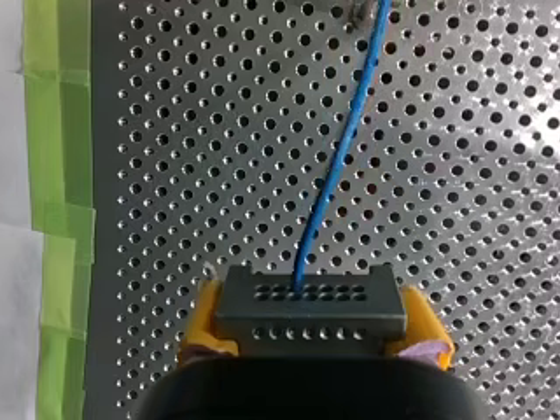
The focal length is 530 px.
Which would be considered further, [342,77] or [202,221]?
[202,221]

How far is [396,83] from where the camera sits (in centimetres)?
37.4

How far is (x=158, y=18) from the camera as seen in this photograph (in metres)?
0.38

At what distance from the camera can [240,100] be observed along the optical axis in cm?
39.0

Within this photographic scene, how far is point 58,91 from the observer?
0.40m

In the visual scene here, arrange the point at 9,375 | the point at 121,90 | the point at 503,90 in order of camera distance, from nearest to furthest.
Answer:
the point at 503,90 < the point at 121,90 < the point at 9,375

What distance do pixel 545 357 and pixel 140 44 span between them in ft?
1.28

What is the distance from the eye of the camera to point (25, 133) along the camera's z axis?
16.28 inches

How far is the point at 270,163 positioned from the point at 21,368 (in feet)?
0.93

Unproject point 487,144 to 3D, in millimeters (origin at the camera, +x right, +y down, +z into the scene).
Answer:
(151, -48, 380)

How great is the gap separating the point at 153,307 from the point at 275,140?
0.17m

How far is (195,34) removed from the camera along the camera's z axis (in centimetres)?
39.3

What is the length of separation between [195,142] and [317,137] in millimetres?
92

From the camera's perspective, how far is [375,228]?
40.0 centimetres

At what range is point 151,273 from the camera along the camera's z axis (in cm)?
42.8

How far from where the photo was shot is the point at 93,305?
44.1 centimetres

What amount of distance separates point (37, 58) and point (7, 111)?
0.155ft

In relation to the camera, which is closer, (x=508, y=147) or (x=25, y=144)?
(x=508, y=147)

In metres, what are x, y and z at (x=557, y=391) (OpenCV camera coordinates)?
(0.223, 0.145, 0.412)

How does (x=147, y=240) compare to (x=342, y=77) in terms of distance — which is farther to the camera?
(x=147, y=240)

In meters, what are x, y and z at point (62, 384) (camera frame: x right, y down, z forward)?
(-0.187, 0.150, 0.461)

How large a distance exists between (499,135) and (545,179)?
48 mm

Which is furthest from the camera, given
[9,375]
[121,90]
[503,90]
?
[9,375]
